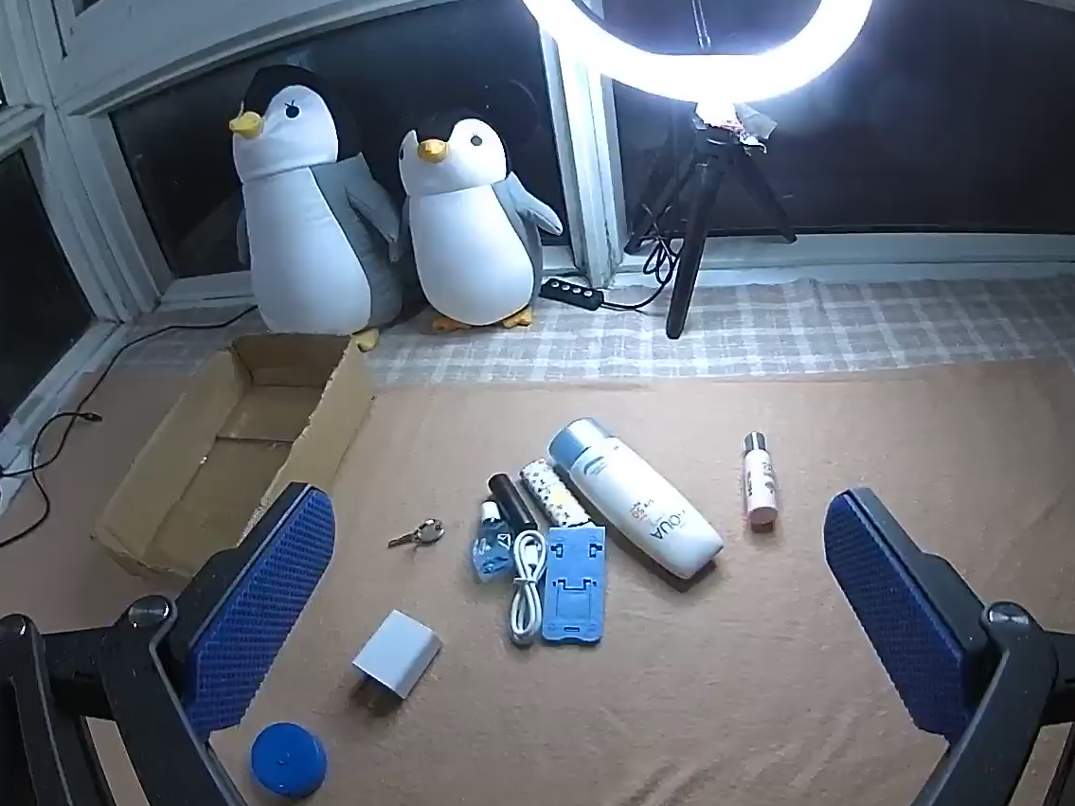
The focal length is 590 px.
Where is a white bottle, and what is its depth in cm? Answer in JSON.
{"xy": [639, 501], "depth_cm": 36.9}
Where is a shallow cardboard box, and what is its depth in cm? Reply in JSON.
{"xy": [271, 412], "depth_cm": 51.3}
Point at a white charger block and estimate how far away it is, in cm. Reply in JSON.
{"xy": [403, 647], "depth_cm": 29.9}
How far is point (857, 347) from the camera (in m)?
0.50
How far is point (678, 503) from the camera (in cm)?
36.5
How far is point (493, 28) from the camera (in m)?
0.53
